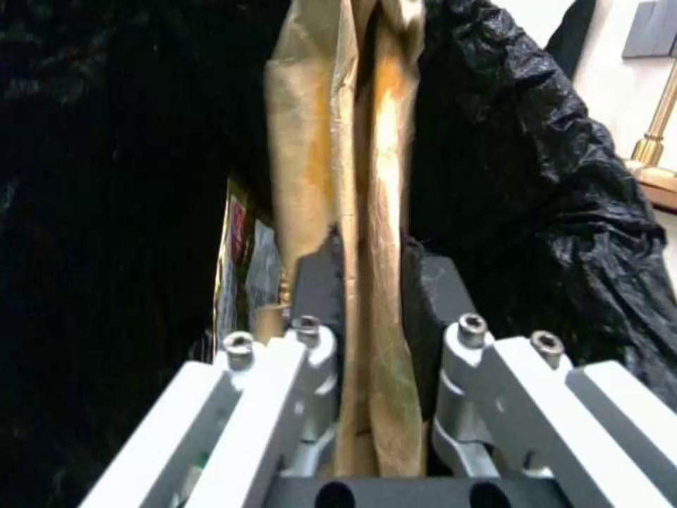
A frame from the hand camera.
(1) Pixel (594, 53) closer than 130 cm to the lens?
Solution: yep
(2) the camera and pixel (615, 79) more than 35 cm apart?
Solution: yep
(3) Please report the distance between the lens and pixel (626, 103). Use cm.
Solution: Looks like 76.1 cm.
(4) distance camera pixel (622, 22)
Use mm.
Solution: The depth is 786 mm.
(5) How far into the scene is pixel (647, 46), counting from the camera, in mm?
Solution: I'd estimate 742 mm.
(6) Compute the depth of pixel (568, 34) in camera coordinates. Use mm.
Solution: The camera is 845 mm from pixel (568, 34).
